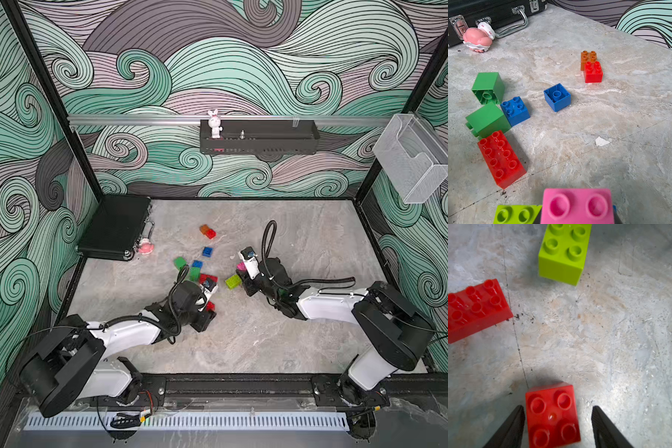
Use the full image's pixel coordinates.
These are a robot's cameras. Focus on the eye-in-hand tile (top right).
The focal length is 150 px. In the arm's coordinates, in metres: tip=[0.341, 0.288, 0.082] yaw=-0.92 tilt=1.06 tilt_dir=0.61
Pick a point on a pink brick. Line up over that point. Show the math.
Pink brick: at (577, 222)
Where the gripper would land: (574, 211)
Offset right in the image ≈ -0.001 m
Offset up in the image ≈ -0.008 m
Image right, in the arm's axes = (cos(yaw), sin(yaw)) = (cos(-0.92), sin(-0.92)) = (0.606, -0.796)
Image up, in the arm's axes = (-sin(yaw), cos(yaw)) = (0.796, 0.606)
Move = offset right * image right + offset up * image up = -0.001 * (0.606, -0.796) + (-0.008) * (0.796, 0.606) = (-0.007, -0.004) m
Target = tip + move = (0.341, 0.288) + (-0.007, -0.004) = (0.334, 0.284) m
Length of the move = sqrt((-0.007)^2 + (-0.004)^2) = 0.008 m
Lined up to begin with (within 0.02 m)? 0.008 < 0.02, so yes
